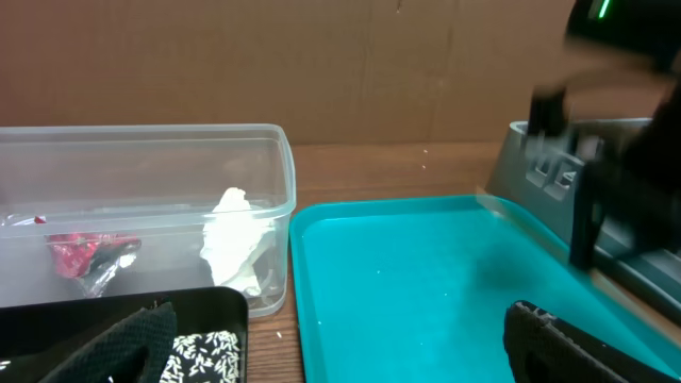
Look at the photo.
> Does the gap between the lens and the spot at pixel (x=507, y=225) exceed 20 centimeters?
Yes.
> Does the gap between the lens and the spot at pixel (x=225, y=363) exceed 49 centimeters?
No.
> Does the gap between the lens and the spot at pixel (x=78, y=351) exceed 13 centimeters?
No.
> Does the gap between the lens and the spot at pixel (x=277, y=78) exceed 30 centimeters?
Yes.
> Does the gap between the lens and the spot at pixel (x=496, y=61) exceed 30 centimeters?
Yes.
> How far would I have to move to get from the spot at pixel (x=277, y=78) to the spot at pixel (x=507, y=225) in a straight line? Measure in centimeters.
40.4
